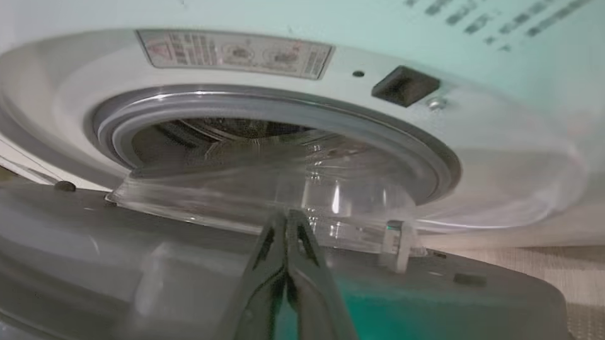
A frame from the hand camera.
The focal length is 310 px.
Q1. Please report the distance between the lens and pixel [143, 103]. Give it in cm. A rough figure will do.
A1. The camera is 16 centimeters from pixel [143, 103].

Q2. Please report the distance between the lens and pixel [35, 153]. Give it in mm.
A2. It's about 253 millimeters away.

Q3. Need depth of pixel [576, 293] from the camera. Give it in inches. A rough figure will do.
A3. The camera is 18 inches from pixel [576, 293].

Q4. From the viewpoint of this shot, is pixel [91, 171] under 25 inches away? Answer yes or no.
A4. yes

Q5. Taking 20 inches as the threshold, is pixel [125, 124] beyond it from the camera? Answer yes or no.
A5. no

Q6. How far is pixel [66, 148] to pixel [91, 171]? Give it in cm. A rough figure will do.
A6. ~7 centimeters

